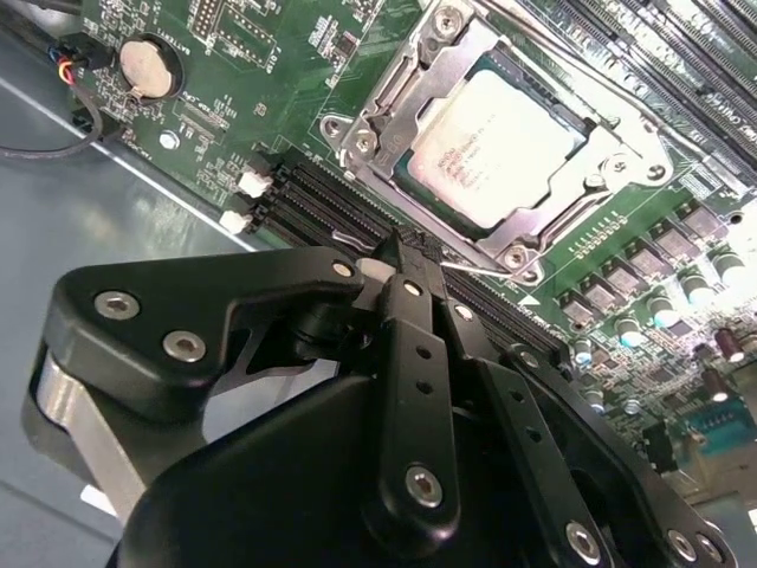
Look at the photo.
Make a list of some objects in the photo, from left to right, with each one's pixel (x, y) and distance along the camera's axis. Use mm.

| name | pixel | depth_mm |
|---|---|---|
| black cable | [97, 126] | 174 |
| green motherboard | [651, 278] | 172 |

